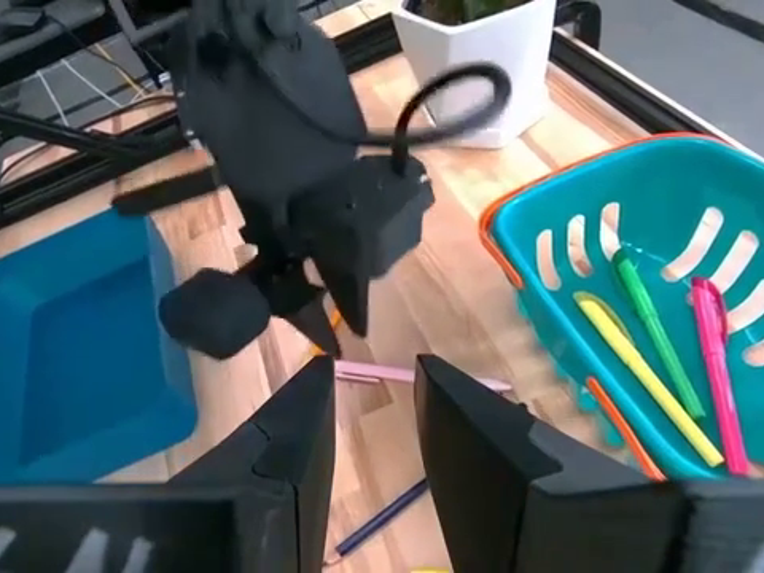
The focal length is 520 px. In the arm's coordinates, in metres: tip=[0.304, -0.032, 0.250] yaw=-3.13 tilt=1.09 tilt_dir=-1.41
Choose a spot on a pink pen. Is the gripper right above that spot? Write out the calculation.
Pink pen: pixel (709, 304)
Going straight down, the gripper lands: below the picture
Error right in the picture ~ 0.191 m
Error up in the picture ~ 0.165 m
Picture right, in the arm's axes = (cos(yaw), sin(yaw)) = (cos(-3.13), sin(-3.13)) = (-1.000, -0.012)
Picture up, in the arm's axes = (-sin(yaw), cos(yaw)) = (0.012, -1.000)
Move = error right * picture right + error up * picture up = 0.191 * (-1.000, -0.012) + 0.165 * (0.012, -1.000) = (-0.189, -0.167) m
New position = tip + move = (0.304, -0.032) + (-0.189, -0.167) = (0.115, -0.199) m
Length of the move = sqrt((-0.189)**2 + (-0.167)**2) = 0.252 m
Lined up (within 0.02 m)? 0.252 >= 0.02, so no
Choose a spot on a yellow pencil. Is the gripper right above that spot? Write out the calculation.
Yellow pencil: pixel (619, 343)
Going straight down, the gripper lands: below the picture
Error right in the picture ~ 0.128 m
Error up in the picture ~ 0.150 m
Picture right, in the arm's axes = (cos(yaw), sin(yaw)) = (cos(-3.13), sin(-3.13)) = (-1.000, -0.012)
Picture up, in the arm's axes = (-sin(yaw), cos(yaw)) = (0.012, -1.000)
Move = error right * picture right + error up * picture up = 0.128 * (-1.000, -0.012) + 0.150 * (0.012, -1.000) = (-0.126, -0.152) m
New position = tip + move = (0.304, -0.032) + (-0.126, -0.152) = (0.178, -0.184) m
Length of the move = sqrt((-0.126)**2 + (-0.152)**2) = 0.197 m
Lined up (within 0.02 m)? 0.197 >= 0.02, so no
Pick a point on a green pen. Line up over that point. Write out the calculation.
Green pen: pixel (624, 265)
Going straight down, the gripper lands: below the picture
Error right in the picture ~ 0.151 m
Error up in the picture ~ 0.210 m
Picture right, in the arm's axes = (cos(yaw), sin(yaw)) = (cos(-3.13), sin(-3.13)) = (-1.000, -0.012)
Picture up, in the arm's axes = (-sin(yaw), cos(yaw)) = (0.012, -1.000)
Move = error right * picture right + error up * picture up = 0.151 * (-1.000, -0.012) + 0.210 * (0.012, -1.000) = (-0.148, -0.212) m
New position = tip + move = (0.304, -0.032) + (-0.148, -0.212) = (0.156, -0.244) m
Length of the move = sqrt((-0.148)**2 + (-0.212)**2) = 0.259 m
Lined up already (within 0.02 m)? 0.259 >= 0.02, so no
